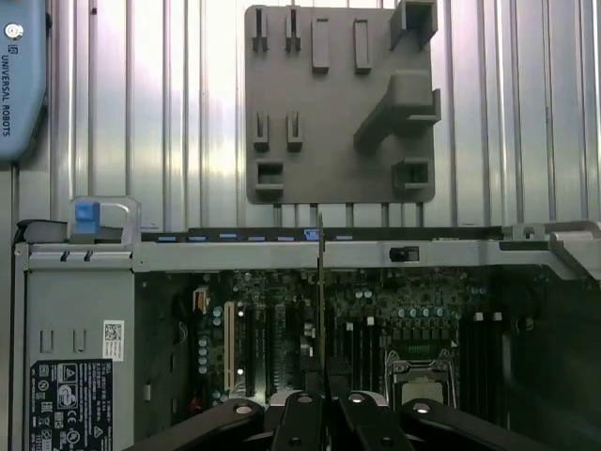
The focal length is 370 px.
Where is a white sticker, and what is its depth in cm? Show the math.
Location: (114, 331)
Opposite edges: (113, 360), (114, 320)
Apparent size = √((114 - 113)² + (360 - 320)²) = 40 px
True size ≈ 2.5 cm
Depth = focal length × true size / apparent size = 370 × 2.5 / 40 = 23.1 cm
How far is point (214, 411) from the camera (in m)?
0.11
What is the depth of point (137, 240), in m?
0.26
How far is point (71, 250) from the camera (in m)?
0.23
